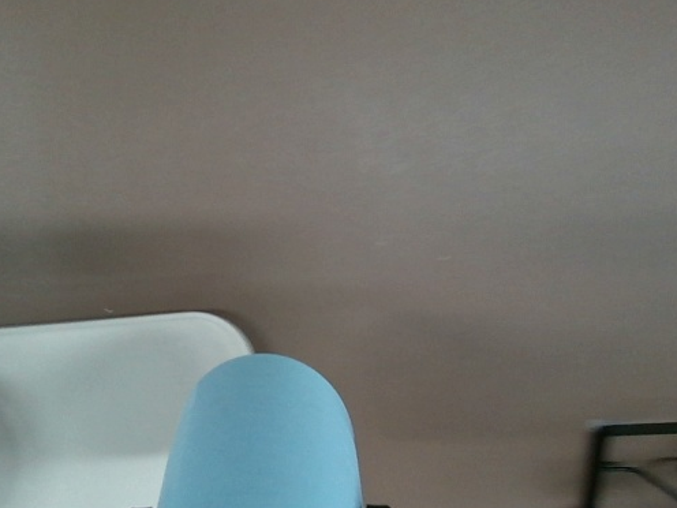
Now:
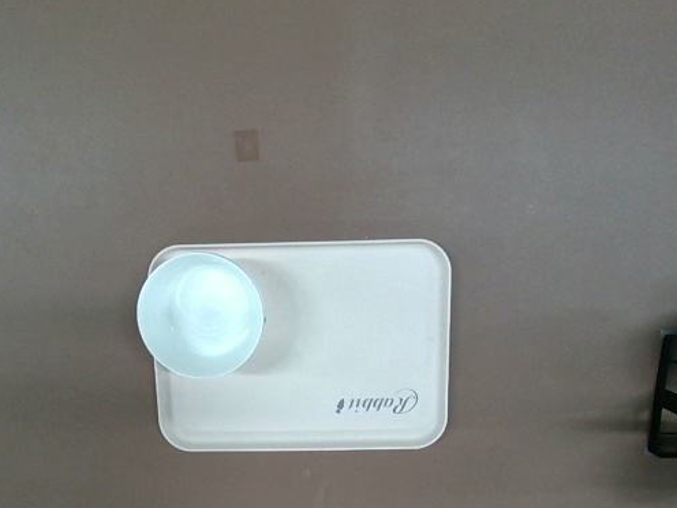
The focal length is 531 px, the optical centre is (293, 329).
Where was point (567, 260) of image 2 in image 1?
[446, 326]
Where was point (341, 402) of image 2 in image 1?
out of view
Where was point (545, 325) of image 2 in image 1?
[417, 427]
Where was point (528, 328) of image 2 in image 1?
[391, 433]
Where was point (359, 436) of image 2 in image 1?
out of view
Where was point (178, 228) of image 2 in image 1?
out of view
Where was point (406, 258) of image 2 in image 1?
[180, 340]
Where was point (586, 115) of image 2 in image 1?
[466, 83]
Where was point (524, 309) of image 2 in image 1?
[383, 405]
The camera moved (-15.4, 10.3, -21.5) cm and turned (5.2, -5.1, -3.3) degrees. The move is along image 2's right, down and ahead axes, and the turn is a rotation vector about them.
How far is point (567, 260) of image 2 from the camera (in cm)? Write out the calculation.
In image 1: (446, 326)
Lens distortion: small
With the camera's turn undone = (446, 326) rotated by (-5.2, 5.1, 3.3) degrees = (498, 385)
Disparity in y = 385 - 260 = 125 px
Pixels from centre = 385 - 329 = 56 px
Depth = (focal length * move down - pixels from centre * move ahead) / disparity = (531 * 10.3 - 56 * (-21.5)) / 125 = (5469.3 - (-1204)) / 125 = 6673.3 / 125 = 53.4 cm
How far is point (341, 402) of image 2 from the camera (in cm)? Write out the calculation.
In image 1: out of view, so can't triangulate
Estimated depth ~ 56.2 cm
